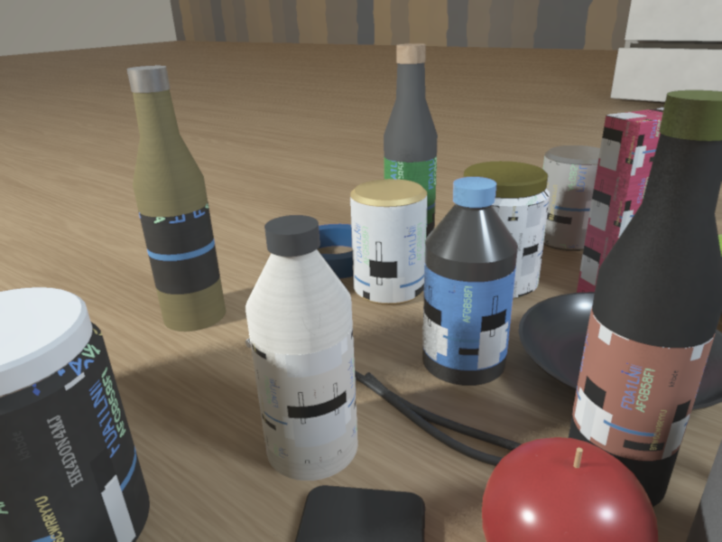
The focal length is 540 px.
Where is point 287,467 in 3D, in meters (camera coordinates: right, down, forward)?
(-0.047, 0.125, 0.346)

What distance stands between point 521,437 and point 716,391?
0.14m

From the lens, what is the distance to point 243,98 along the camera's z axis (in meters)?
1.78

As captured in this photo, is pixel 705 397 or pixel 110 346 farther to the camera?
pixel 110 346

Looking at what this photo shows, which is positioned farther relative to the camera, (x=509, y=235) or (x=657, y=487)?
(x=509, y=235)

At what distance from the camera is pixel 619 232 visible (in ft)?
1.59

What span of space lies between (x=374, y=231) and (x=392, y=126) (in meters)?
0.14

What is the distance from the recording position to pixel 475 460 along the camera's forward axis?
0.36 meters

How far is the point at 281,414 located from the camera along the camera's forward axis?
327 mm

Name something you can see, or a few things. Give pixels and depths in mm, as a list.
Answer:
- bottle (173, 210): 459 mm

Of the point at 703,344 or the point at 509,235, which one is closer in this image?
the point at 703,344

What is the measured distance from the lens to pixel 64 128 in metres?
1.41

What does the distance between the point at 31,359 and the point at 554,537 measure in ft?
0.78

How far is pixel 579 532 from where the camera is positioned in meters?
0.23

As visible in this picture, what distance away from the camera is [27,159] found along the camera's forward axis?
113.1 cm

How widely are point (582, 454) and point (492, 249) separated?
159 millimetres

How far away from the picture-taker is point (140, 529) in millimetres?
309

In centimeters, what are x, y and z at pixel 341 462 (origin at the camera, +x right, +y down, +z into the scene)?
(-1.3, 12.4, 35.2)
